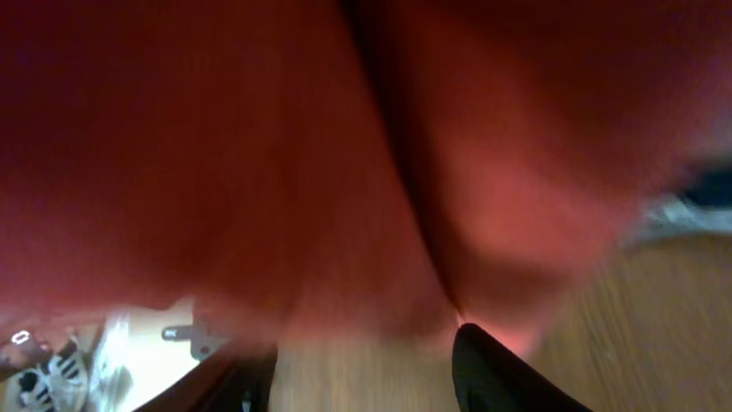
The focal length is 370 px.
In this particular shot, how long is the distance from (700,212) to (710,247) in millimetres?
51

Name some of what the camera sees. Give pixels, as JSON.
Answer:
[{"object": "red cloth", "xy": [286, 149]}]

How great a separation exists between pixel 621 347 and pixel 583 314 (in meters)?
0.039

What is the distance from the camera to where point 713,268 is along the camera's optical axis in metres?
0.333

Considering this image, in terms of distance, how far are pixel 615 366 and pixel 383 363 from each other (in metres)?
0.207

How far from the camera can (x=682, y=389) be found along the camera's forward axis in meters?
0.310

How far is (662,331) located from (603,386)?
73mm

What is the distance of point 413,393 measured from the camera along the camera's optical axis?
350 millimetres

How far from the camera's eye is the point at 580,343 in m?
0.335

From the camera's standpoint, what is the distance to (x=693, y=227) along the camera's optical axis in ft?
1.068

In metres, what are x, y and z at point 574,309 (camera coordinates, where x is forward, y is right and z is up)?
(0.345, 0.199, -0.098)

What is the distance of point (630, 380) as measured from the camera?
1.046ft

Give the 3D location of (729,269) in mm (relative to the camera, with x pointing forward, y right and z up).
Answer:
(331, 329, -58)

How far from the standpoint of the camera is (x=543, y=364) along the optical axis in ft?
1.102

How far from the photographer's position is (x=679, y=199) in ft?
1.029
